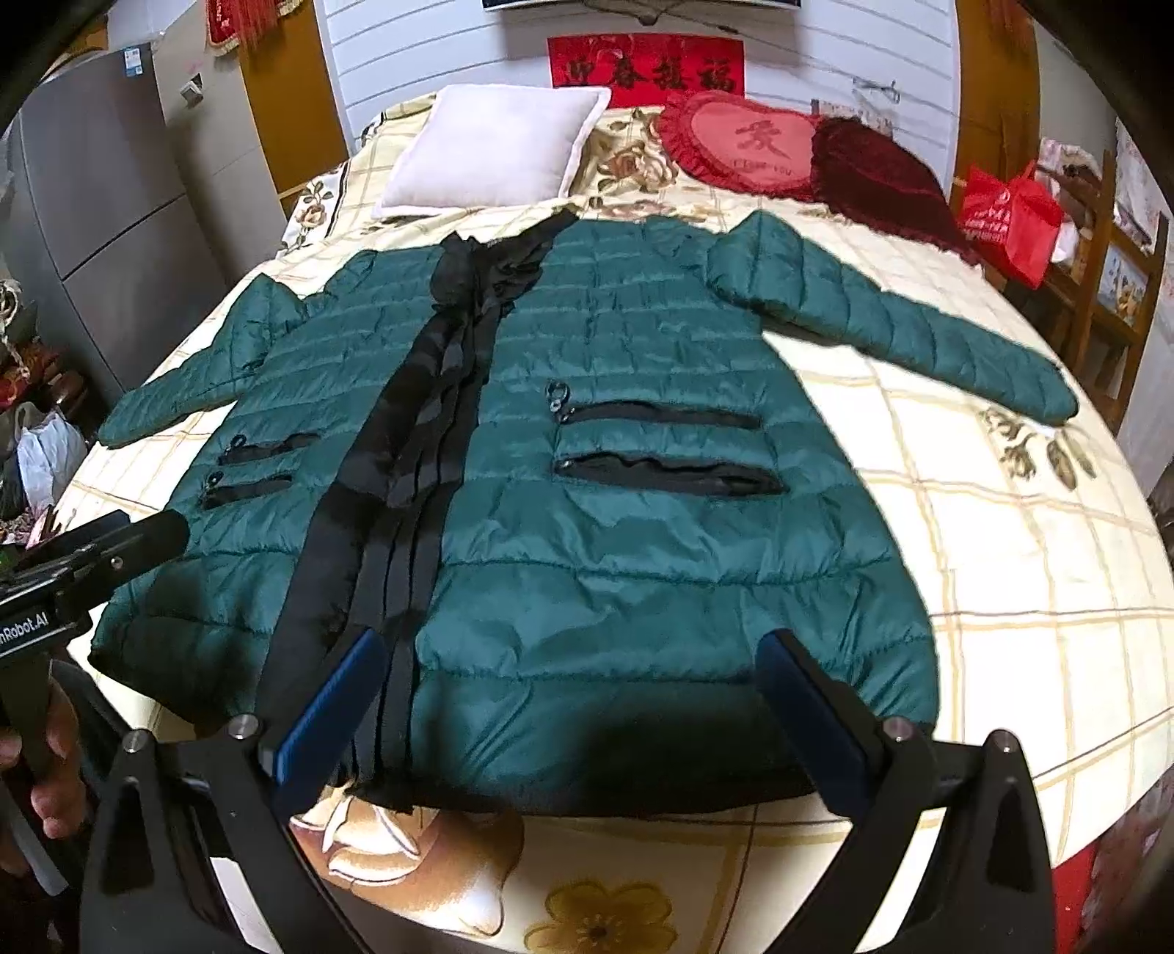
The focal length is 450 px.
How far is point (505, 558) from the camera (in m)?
0.18
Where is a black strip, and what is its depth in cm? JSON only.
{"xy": [711, 478], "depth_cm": 20.7}
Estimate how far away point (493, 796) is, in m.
0.12
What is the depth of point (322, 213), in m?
0.80
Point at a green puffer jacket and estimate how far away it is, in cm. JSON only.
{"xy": [544, 459], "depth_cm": 22.0}
